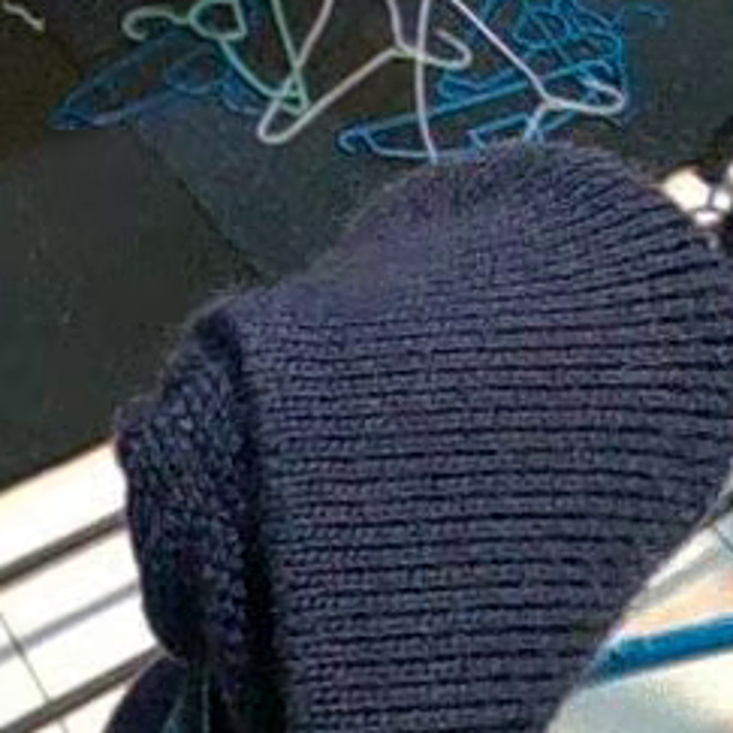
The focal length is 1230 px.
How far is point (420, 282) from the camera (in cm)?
8.4
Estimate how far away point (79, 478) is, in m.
1.052
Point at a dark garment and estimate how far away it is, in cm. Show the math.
Location: (420, 460)
Opposite edges: (132, 504), (551, 716)
Span in pixels = sqrt((551 - 132)**2 + (716 - 504)**2) = 470 px
True span ~ 3.0 cm
Distance = focal length * true span / span in pixels = 1230 * 3.0 / 470 = 7.9 cm
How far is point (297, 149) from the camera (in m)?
1.311
